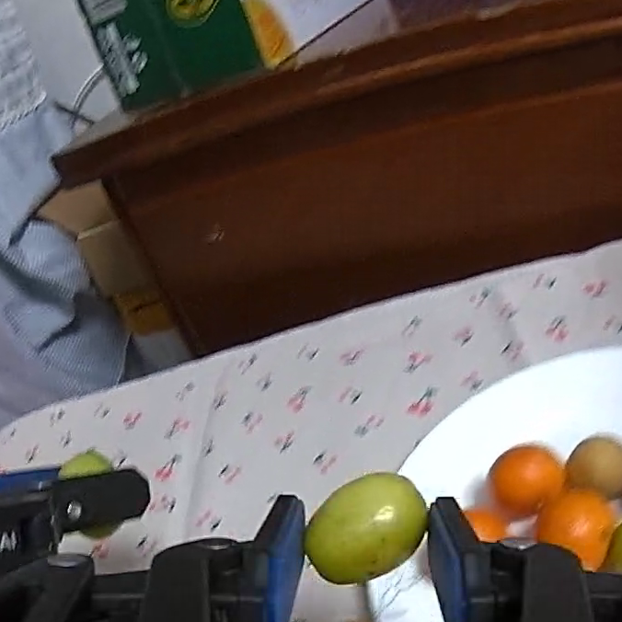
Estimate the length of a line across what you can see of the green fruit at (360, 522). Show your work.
Real span ≈ 2.0 cm
Edge pixels: (338, 490), (393, 568)
Span in the image = √((393 - 338)² + (568 - 490)²) = 95 px
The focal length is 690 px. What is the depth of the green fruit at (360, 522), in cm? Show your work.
Depth = focal length × real span / span in the image = 690 × 2.0 / 95 = 14.5 cm
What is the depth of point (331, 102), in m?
0.40
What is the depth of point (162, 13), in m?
0.37
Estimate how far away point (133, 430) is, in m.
0.43
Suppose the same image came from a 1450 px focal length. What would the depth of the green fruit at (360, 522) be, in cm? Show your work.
Depth = focal length × real span / span in the image = 1450 × 2.0 / 95 = 30.5 cm
